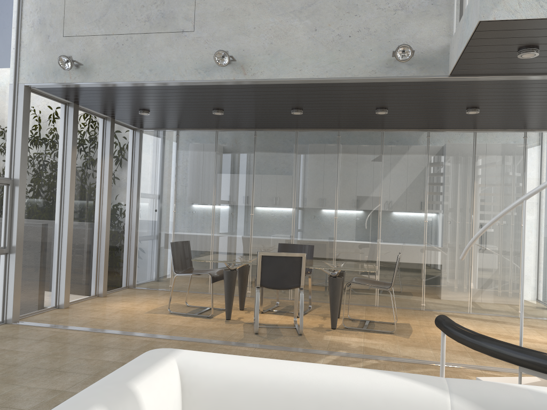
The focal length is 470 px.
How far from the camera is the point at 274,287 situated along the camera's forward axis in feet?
17.4

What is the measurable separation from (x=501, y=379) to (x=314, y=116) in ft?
14.2

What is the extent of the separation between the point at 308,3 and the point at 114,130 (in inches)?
159

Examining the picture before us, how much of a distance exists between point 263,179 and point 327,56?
10.4 ft

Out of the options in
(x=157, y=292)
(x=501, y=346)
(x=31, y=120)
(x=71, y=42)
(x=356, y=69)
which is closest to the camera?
(x=501, y=346)

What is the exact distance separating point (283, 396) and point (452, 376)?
9.16ft

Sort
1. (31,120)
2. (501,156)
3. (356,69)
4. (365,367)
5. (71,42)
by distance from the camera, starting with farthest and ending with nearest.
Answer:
1. (501,156)
2. (31,120)
3. (71,42)
4. (356,69)
5. (365,367)

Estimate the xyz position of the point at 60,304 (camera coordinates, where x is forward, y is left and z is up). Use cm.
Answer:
(619, 279, -130)

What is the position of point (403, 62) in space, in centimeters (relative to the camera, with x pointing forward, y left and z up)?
(451, -124, 136)

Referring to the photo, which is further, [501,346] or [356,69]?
[356,69]

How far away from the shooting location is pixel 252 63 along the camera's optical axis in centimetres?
481

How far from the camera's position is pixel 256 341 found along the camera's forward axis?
16.2 feet

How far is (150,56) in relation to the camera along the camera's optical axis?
16.5ft

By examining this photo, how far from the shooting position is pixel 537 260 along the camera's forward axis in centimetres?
674

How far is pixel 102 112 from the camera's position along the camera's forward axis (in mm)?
6783

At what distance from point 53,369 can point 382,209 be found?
4987 millimetres

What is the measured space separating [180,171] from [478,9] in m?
5.52

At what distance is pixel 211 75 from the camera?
4893 millimetres

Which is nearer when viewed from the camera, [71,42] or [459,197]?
[71,42]

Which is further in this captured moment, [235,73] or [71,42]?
[71,42]

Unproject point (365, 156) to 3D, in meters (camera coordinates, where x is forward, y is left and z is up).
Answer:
(7.28, -1.41, 0.74)

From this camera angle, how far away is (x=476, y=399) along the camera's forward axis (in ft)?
5.74

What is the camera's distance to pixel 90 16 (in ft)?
17.0
